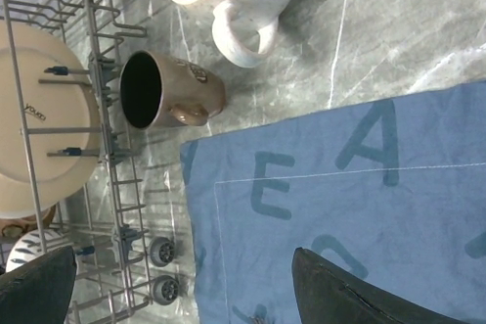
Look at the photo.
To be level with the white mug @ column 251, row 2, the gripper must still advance 20.3 cm.
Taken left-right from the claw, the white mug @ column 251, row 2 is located 4.4 cm to the right.
